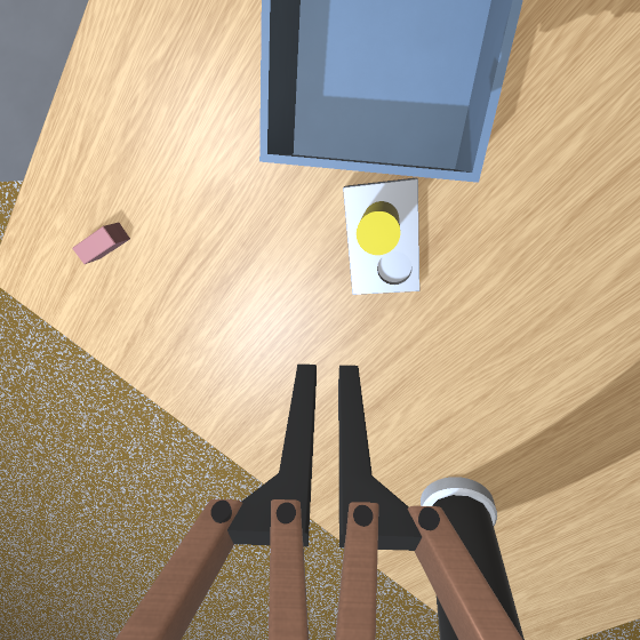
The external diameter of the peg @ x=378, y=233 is 3.2 centimetres.
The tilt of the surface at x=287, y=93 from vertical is 0 degrees.
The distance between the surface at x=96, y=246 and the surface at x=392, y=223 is 31.5 centimetres.
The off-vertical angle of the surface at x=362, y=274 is 90 degrees.
